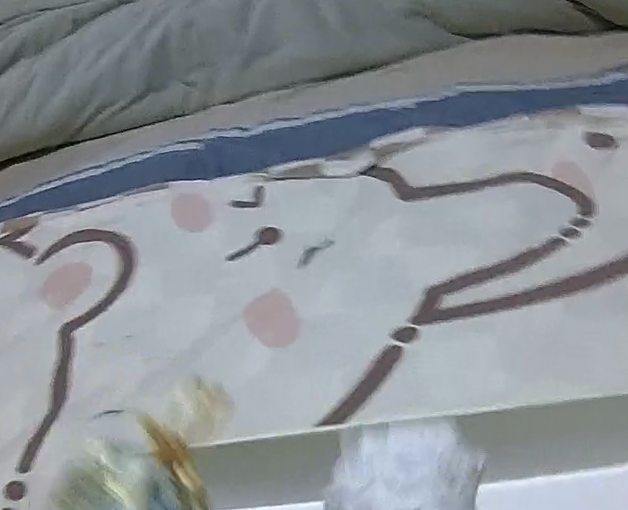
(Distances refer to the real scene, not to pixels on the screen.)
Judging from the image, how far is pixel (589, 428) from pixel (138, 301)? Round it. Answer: Around 0.28m
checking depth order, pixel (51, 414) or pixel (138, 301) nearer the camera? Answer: Pixel (51, 414)
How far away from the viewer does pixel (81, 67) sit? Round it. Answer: Around 0.62m
